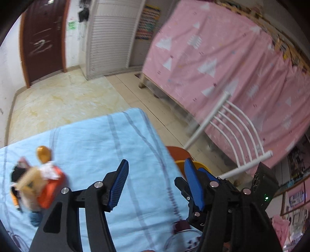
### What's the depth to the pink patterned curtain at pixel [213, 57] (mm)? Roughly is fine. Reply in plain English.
Depth: 924 millimetres.

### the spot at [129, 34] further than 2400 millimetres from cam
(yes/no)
No.

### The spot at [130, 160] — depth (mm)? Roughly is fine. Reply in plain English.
Roughly 247 millimetres from the viewpoint.

